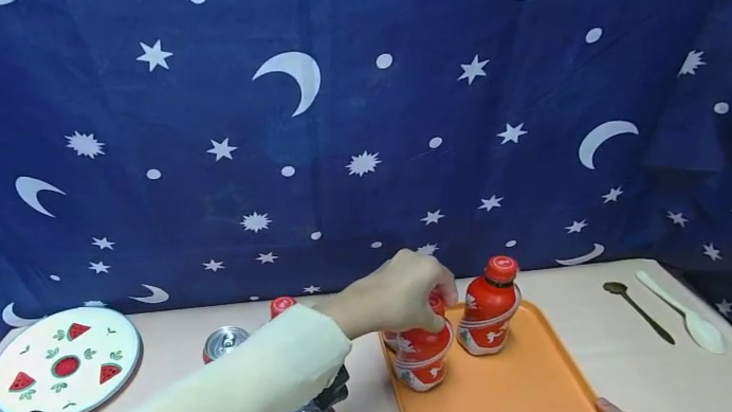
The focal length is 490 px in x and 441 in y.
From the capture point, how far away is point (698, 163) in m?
0.65

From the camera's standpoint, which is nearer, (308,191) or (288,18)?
(288,18)

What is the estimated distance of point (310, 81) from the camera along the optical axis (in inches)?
18.21

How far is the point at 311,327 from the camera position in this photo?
0.38 m

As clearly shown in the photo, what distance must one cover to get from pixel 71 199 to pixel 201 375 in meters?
0.30

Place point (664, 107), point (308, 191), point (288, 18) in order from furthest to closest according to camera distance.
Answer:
point (664, 107), point (308, 191), point (288, 18)

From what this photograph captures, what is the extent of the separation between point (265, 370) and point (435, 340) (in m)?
0.24

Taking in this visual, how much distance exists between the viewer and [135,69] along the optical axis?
0.41 m

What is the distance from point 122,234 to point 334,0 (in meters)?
0.36

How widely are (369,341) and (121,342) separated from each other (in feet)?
1.17

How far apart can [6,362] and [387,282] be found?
57.2cm

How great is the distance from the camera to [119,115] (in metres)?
0.43

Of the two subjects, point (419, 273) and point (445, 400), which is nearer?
point (419, 273)

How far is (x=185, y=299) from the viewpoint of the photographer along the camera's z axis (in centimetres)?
68.6

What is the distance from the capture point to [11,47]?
37.3cm

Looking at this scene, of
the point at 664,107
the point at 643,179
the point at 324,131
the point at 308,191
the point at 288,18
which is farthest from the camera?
the point at 643,179

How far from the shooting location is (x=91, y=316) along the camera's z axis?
0.68 metres

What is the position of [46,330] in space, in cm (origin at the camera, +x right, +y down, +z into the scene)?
(-47.3, 20.3, 64.6)

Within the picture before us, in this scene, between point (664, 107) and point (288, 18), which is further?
point (664, 107)

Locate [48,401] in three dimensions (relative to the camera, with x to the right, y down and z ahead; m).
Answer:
(-0.410, 0.279, 0.552)

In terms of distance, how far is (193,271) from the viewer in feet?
2.04

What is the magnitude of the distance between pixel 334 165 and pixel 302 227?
10.4 centimetres

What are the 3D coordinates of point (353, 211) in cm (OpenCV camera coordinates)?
(-1.6, 0.9, 59.6)
